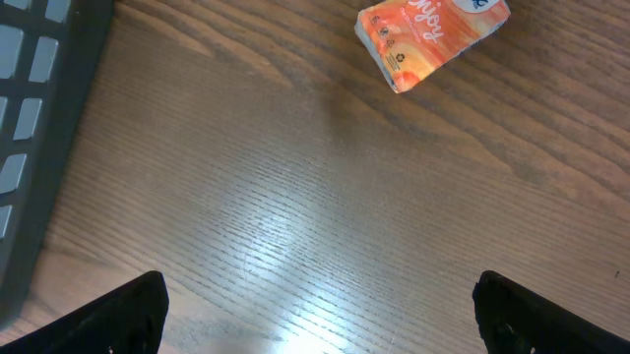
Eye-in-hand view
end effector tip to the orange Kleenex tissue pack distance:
15 cm
